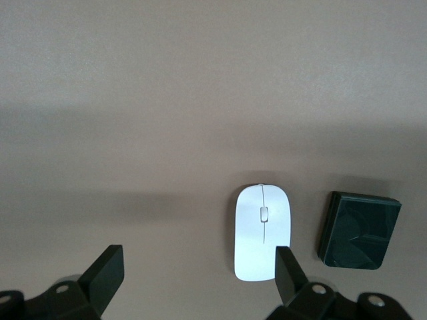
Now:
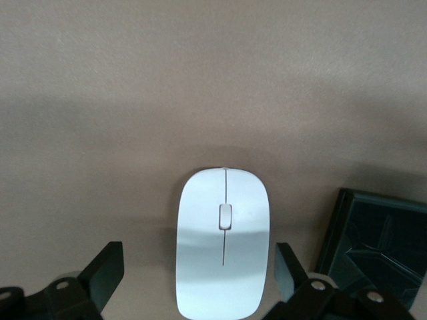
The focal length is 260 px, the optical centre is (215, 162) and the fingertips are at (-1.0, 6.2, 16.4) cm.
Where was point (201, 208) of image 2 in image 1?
[249, 210]
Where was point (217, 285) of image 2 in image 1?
[260, 256]
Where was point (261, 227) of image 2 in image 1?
[285, 219]
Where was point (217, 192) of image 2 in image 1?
[258, 200]
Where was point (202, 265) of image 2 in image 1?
[251, 244]
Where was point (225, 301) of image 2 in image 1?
[265, 266]
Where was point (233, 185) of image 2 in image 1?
[267, 195]
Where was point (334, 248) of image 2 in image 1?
[330, 232]
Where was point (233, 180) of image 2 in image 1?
[267, 192]
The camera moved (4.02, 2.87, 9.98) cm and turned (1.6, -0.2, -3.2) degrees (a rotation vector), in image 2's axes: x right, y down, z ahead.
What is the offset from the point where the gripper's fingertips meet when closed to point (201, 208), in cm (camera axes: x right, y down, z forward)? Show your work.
Match in image 1: (249, 210)
Lens distortion: small
Corrected for the turn = (249, 210) rotated by (-1.6, 0.2, 3.2) degrees = (247, 219)
Shift in x = 247 - 201 = 46 px
Pixels from centre = 247 - 215 = 32 px
Depth = (focal length × move right - pixels from centre × move ahead) / shift = (260 × 4.02 - 32 × 9.98) / 46 = (1045.2 - 319.36) / 46 = 725.84 / 46 = 15.8 cm
Right of the camera = (x - centre x) × depth / focal length = (201 - 215) × 15.8 / 260 = -0.9 cm
Down from the camera = (y - centre y) × depth / focal length = (208 - 162) × 15.8 / 260 = 2.8 cm
Offset = (right, down, depth) - fingertips = (-0.9, 2.8, 15.8) - (-1.0, 6.2, 16.4) = (0.1, -3.4, -0.6) cm
Between the fingers? no
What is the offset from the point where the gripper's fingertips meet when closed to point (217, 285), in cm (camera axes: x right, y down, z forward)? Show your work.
Match in image 1: (260, 256)
Lens distortion: small
Corrected for the turn = (260, 256) rotated by (-1.6, 0.2, 3.2) degrees = (256, 267)
Shift in x = 256 - 217 = 39 px
Pixels from centre = 256 - 215 = 41 px
Depth = (focal length × move right - pixels from centre × move ahead) / shift = (260 × 4.02 - 41 × 9.98) / 39 = (1045.2 - 409.18) / 39 = 636.02 / 39 = 16.3 cm
Right of the camera = (x - centre x) × depth / focal length = (217 - 215) × 16.3 / 260 = 0.1 cm
Down from the camera = (y - centre y) × depth / focal length = (285 - 162) × 16.3 / 260 = 7.7 cm
Offset = (right, down, depth) - fingertips = (0.1, 7.7, 16.3) - (-1.0, 6.2, 16.4) = (1.1, 1.5, -0.1) cm
Between the fingers? maybe
